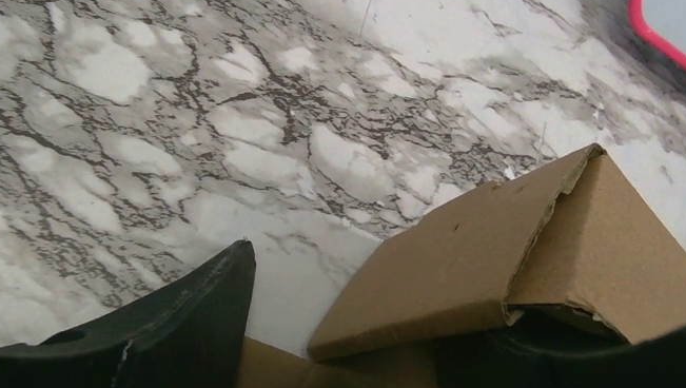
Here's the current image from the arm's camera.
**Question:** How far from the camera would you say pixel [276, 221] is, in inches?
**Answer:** Pixel [276, 221] sits about 6.4 in away.

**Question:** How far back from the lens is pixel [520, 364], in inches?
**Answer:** The camera is 2.4 in from pixel [520, 364].

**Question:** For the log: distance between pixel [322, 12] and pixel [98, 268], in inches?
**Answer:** The distance is about 5.3 in.

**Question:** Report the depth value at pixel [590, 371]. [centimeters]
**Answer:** About 4.5 cm.

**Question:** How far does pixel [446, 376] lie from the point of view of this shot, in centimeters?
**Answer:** 11.1 cm from the camera.

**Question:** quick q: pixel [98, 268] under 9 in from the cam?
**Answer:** Yep

